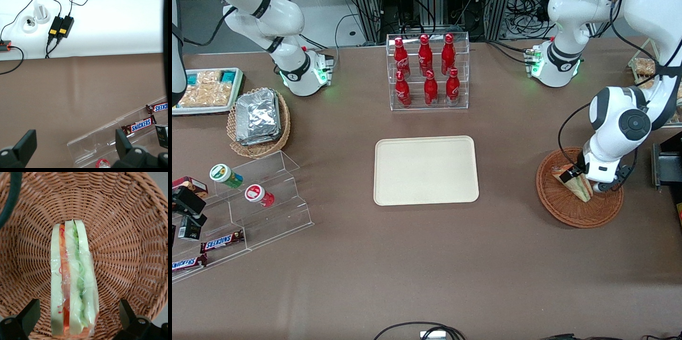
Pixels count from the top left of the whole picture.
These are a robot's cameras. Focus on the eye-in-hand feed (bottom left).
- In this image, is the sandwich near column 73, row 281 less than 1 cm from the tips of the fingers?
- Nope
